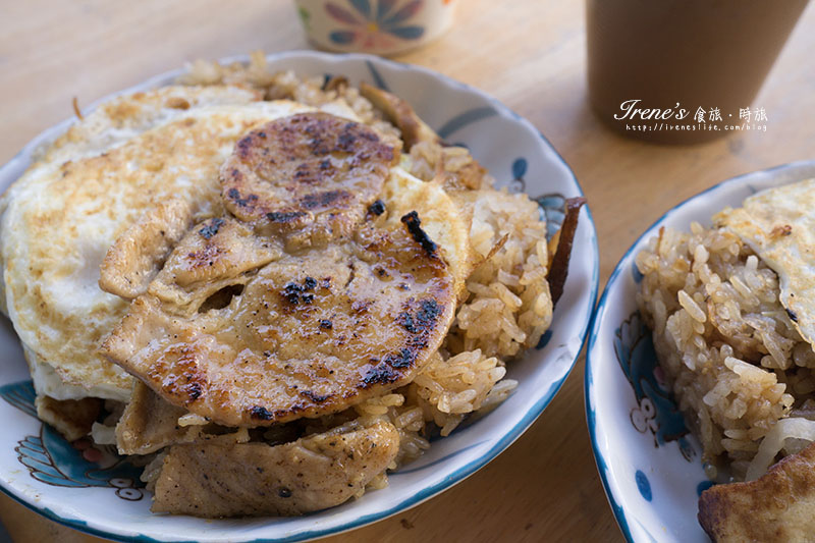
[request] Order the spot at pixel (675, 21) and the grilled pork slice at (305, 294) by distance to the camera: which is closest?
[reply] The grilled pork slice at (305, 294) is nearer the lens.
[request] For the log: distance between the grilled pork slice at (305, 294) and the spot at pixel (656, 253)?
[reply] I'd say 11.1 cm.
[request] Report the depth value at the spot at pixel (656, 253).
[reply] Its depth is about 29.1 cm.
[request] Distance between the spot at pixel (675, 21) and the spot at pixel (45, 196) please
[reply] roughly 21.7 cm
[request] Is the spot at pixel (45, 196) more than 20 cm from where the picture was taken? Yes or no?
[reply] Yes
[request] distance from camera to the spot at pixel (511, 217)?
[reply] It's roughly 29.7 cm from the lens.
